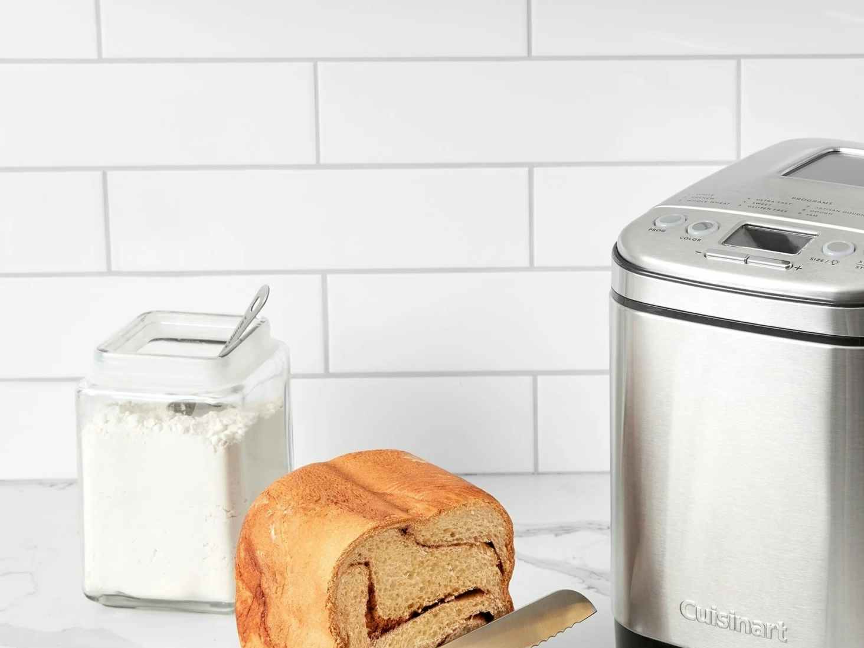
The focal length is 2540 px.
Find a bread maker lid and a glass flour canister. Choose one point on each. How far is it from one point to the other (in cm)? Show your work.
Bread maker lid: pixel (833, 238), depth ~ 141.5 cm
Glass flour canister: pixel (176, 457), depth ~ 159.8 cm
Difference in the image plane ~ 42.3 cm
Depth difference = 159.8 - 141.5 = 18.3 cm
Straight-line distance = sqrt(difference in the image plane**2 + depth difference**2) = sqrt(42.3**2 + 18.3**2) = 46.1 cm
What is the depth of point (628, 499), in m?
1.476
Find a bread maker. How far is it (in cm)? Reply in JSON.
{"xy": [833, 429], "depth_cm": 139.0}
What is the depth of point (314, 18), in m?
1.781
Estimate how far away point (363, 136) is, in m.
1.808
